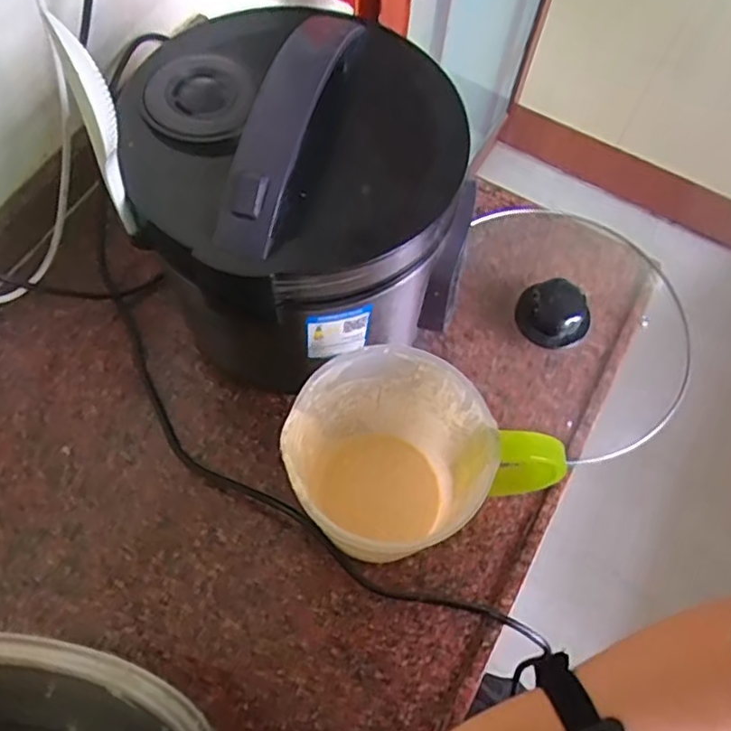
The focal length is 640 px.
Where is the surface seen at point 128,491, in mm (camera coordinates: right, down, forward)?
(-194, 103, 533)

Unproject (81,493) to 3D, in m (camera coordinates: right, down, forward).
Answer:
(-0.232, 0.105, 0.531)

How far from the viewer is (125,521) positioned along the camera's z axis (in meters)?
0.523

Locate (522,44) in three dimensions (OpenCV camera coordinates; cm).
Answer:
(37.2, -75.8, 151.7)

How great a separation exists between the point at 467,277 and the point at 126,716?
1.469ft

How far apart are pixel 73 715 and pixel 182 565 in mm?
135

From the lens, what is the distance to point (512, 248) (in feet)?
2.110

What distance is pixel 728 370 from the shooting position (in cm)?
160.4

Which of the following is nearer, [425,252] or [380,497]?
[425,252]

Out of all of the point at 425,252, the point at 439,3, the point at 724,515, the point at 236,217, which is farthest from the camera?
the point at 724,515

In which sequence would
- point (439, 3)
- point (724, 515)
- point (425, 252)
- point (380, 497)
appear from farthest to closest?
point (724, 515)
point (439, 3)
point (380, 497)
point (425, 252)

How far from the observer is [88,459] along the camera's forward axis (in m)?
0.543

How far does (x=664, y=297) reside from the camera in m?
0.618

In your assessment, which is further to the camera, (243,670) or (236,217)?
(243,670)

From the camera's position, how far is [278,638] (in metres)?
0.491

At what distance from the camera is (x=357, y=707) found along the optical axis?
475 millimetres

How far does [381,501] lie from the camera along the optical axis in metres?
0.550

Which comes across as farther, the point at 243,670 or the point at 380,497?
the point at 380,497

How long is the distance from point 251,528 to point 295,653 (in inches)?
4.00

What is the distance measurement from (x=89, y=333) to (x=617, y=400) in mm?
481

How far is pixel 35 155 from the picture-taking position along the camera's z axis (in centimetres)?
57.2

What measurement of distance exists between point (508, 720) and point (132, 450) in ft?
1.168

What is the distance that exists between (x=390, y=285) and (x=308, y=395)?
8.9 cm
